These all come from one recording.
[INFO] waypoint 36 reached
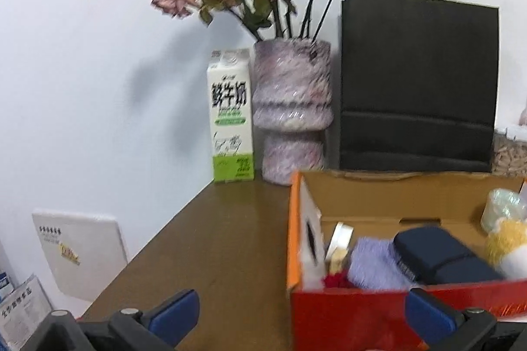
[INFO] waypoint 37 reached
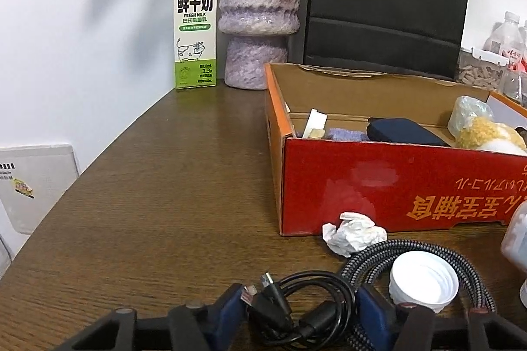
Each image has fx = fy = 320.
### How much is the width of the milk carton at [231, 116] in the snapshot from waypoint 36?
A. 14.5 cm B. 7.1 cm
B

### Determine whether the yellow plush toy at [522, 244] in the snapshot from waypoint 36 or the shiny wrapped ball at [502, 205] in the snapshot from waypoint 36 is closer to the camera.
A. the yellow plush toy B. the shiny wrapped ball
A

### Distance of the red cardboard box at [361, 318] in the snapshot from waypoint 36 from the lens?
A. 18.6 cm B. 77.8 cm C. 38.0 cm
A

